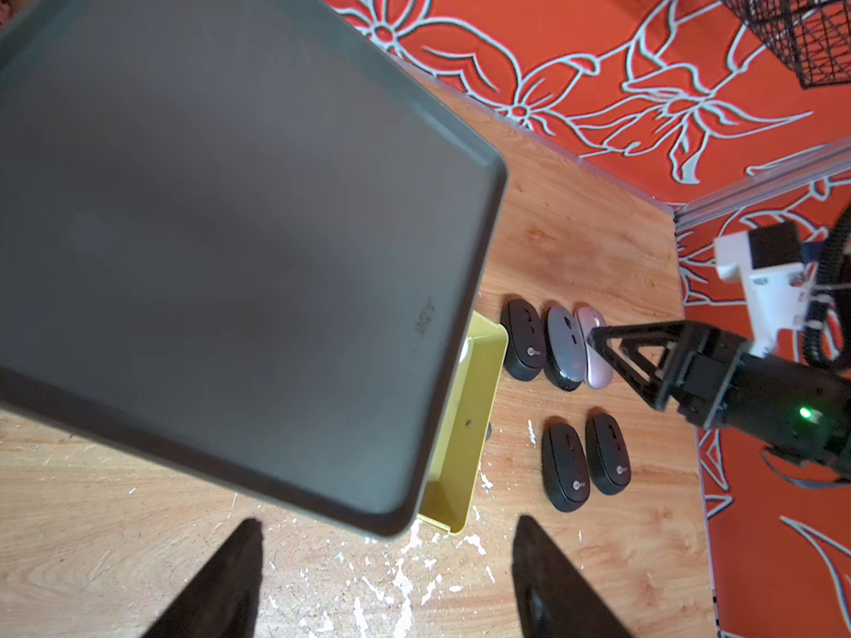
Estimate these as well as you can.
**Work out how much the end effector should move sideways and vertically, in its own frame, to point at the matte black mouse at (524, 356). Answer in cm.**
17.0 right, 15.3 down

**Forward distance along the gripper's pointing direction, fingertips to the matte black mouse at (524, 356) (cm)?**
33.2

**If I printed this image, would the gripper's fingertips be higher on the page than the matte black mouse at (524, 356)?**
no

